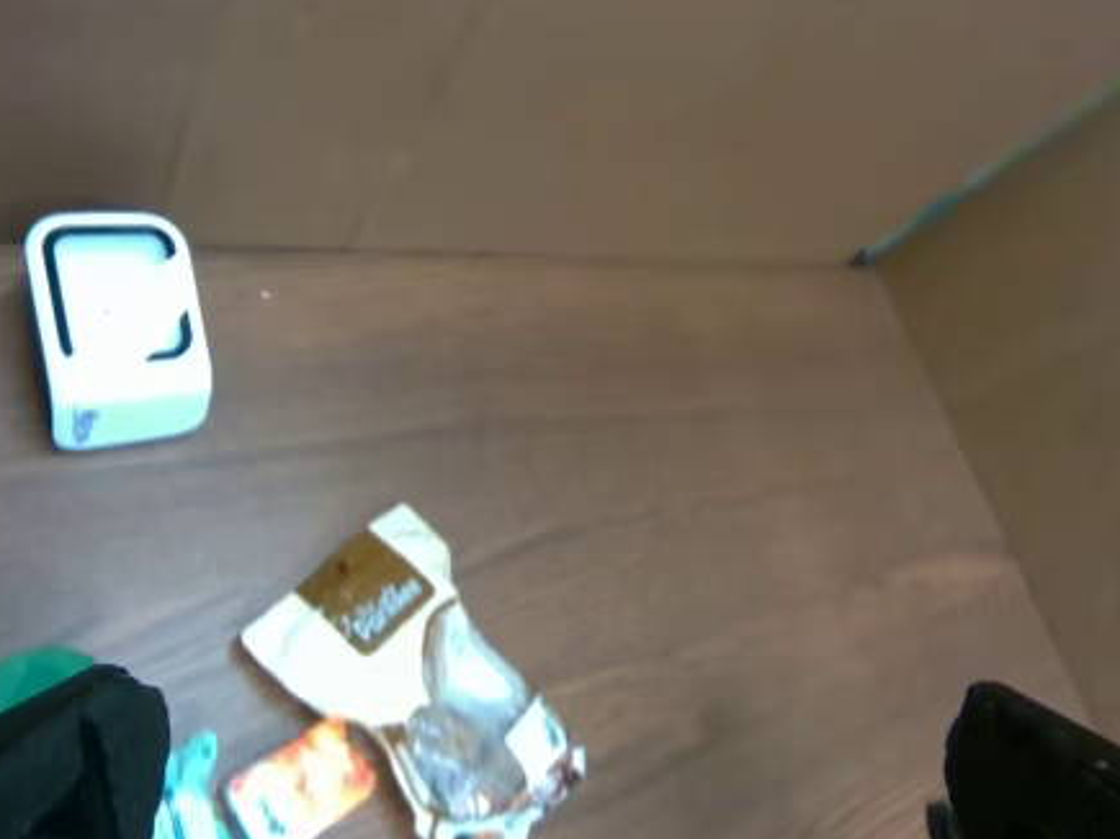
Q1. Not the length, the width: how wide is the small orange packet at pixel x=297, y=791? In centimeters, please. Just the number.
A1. 5.1

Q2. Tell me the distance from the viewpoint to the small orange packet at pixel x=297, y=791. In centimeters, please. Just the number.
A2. 47.6

